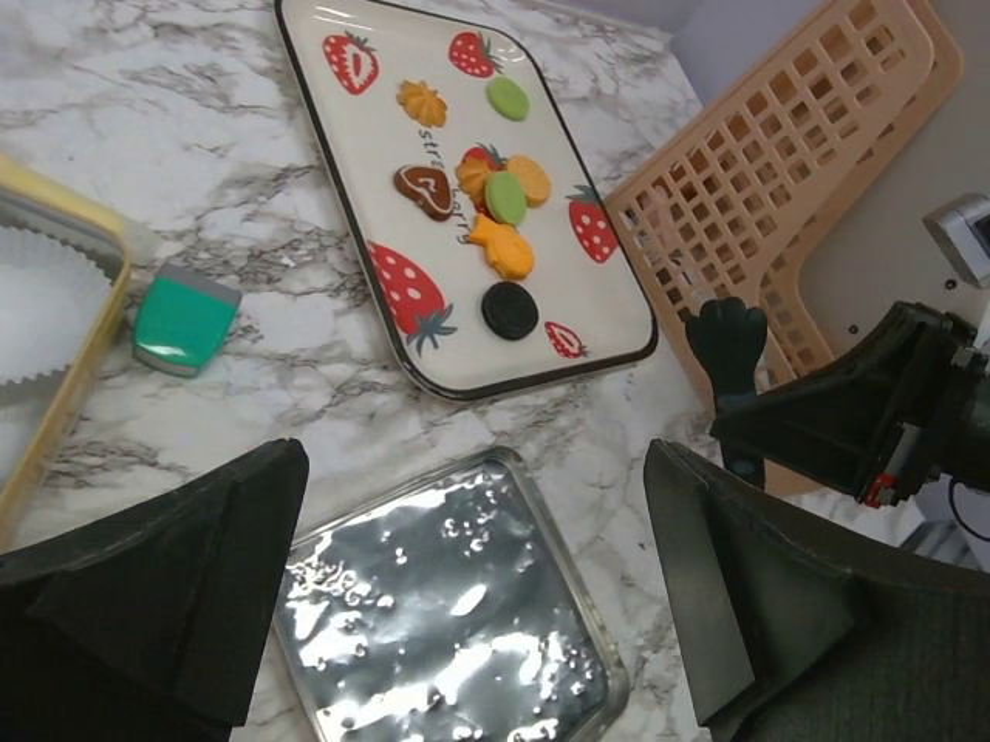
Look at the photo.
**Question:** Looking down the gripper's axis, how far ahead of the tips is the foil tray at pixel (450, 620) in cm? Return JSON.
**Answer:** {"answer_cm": 3.6}

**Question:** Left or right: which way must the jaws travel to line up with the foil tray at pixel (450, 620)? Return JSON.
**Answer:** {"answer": "left"}

